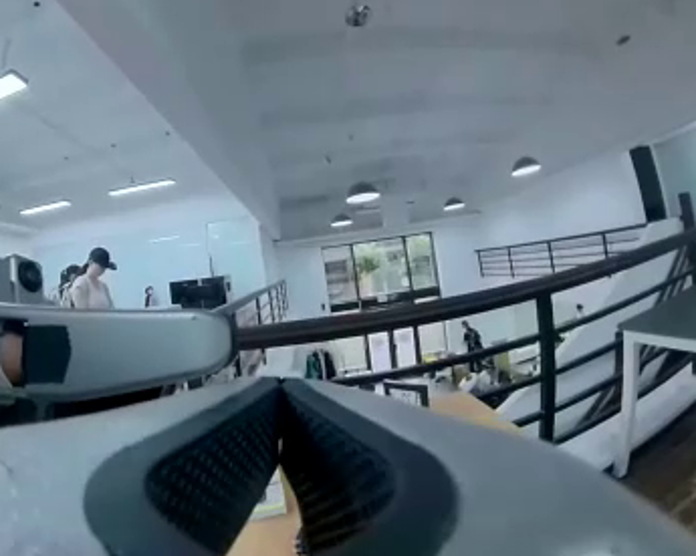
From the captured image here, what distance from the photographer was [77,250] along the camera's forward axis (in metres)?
4.489

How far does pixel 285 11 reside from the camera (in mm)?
2152

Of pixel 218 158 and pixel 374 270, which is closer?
pixel 218 158

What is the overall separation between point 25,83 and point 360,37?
3253 mm

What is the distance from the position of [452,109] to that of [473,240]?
10.929 feet

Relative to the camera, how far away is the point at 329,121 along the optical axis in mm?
4589

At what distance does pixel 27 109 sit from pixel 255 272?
438.4 centimetres

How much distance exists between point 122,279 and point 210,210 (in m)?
2.158

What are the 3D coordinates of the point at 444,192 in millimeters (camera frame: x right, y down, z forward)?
(2368, -1986, 7144)

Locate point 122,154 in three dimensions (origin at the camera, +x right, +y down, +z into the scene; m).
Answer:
(-3.836, -2.057, 4.006)

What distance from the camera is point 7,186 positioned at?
355.3cm

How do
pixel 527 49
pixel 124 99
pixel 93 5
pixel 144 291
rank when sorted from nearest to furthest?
pixel 93 5 → pixel 124 99 → pixel 527 49 → pixel 144 291

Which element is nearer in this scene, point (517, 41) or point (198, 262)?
point (517, 41)

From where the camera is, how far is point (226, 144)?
2.166 meters

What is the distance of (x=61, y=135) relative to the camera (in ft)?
9.706

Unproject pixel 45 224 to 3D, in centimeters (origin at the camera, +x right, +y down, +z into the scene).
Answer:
(-615.1, -87.2, 430.8)

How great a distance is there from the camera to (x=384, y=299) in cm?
701.3

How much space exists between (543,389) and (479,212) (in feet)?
23.037

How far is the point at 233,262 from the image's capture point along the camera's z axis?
518.6cm

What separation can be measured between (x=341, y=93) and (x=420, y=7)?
171.7 centimetres

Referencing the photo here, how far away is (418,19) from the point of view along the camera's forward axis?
2.584m

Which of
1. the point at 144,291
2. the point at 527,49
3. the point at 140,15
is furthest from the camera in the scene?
the point at 144,291
